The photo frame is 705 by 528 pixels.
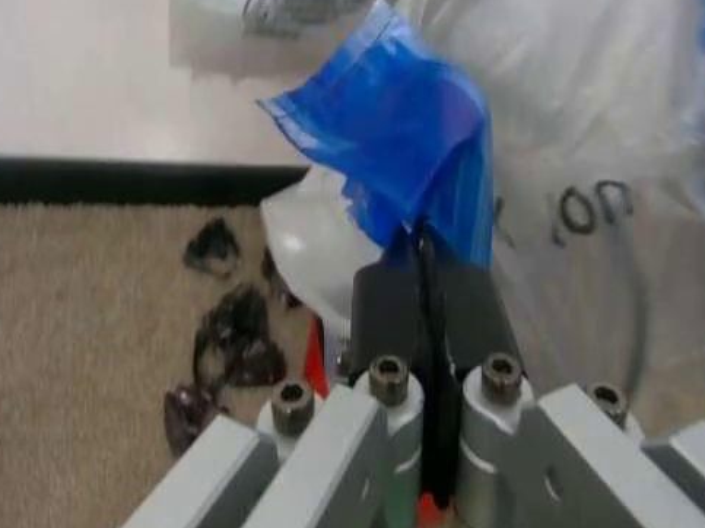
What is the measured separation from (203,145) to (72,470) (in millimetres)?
262

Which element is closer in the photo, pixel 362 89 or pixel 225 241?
pixel 362 89

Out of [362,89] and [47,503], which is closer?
[362,89]

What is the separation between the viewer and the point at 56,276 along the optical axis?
492 mm

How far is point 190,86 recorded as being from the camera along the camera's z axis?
46.6cm

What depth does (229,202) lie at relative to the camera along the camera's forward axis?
0.57 metres

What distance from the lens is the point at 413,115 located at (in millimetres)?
136

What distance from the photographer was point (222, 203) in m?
0.57

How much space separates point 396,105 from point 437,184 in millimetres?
22

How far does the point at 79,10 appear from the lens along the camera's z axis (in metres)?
0.40

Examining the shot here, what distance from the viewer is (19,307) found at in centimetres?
47.0

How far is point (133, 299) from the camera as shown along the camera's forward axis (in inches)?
19.69

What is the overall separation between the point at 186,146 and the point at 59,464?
25.3cm

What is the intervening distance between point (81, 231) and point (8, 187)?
73 mm

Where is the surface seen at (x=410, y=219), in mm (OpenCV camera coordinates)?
(16, -9, 128)

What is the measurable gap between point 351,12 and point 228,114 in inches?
6.88

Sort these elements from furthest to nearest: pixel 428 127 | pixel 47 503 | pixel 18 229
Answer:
pixel 18 229 → pixel 47 503 → pixel 428 127

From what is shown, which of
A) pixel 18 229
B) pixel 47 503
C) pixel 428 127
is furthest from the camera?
pixel 18 229

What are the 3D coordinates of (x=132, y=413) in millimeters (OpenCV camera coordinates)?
(-205, 105, 452)

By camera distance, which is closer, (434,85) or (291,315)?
(434,85)

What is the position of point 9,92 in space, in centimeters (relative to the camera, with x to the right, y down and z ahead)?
(-30.7, -11.6, 43.5)

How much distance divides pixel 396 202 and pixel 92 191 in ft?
1.61

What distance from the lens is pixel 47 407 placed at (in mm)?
438
